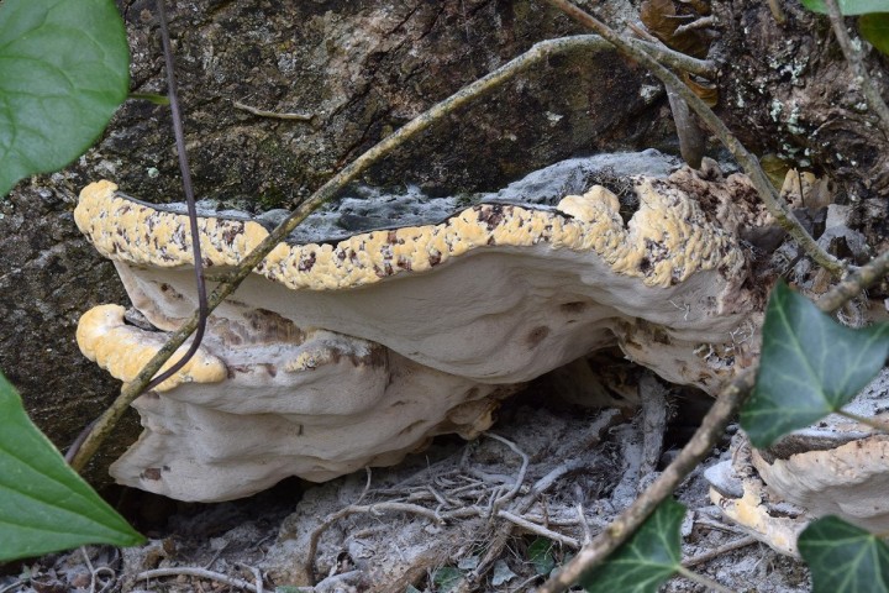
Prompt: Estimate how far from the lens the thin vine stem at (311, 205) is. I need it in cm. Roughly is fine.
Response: 49 cm

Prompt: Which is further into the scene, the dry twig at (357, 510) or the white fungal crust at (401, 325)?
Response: the dry twig

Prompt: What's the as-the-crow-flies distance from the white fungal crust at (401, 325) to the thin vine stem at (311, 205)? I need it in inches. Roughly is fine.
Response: 4 in

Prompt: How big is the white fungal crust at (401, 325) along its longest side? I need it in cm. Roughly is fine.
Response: 27 cm

